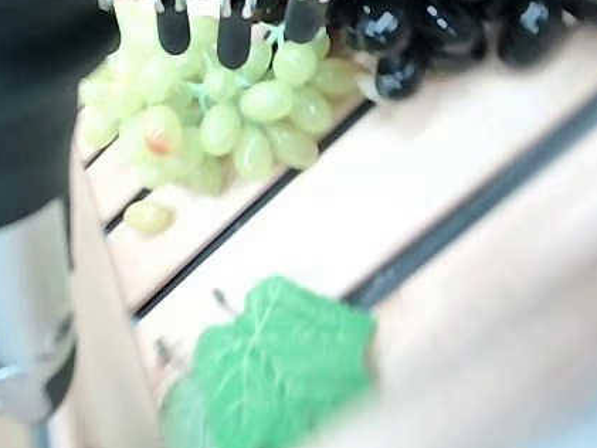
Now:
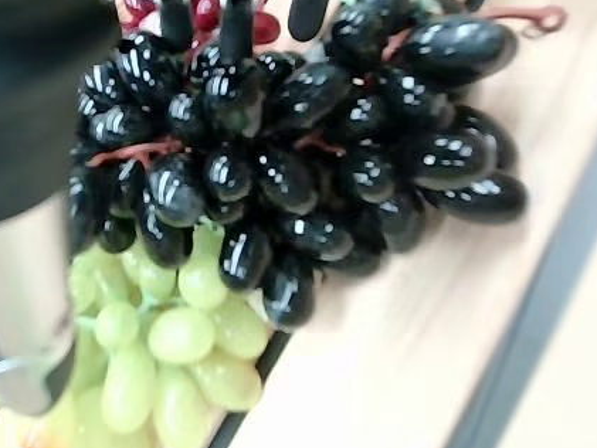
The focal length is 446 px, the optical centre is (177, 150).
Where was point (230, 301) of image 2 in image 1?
[303, 91]
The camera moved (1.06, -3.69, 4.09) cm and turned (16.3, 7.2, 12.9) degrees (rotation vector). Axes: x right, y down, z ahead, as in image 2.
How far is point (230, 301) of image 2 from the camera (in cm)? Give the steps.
In image 1: (303, 91)
Lens distortion: small
With the camera's turn undone = (303, 91) rotated by (-16.3, -7.2, -12.9) degrees = (242, 198)
Parallax in y = 198 - 301 = -103 px
Pixels from centre = 198 - 150 = 48 px
Depth = (focal length × move down - pixels from centre × move ahead) / parallax = (446 × (-3.69) - 48 × 4.09) / (-103) = (-1645.74 - 196.32) / (-103) = -1842.06 / (-103) = 17.9 cm
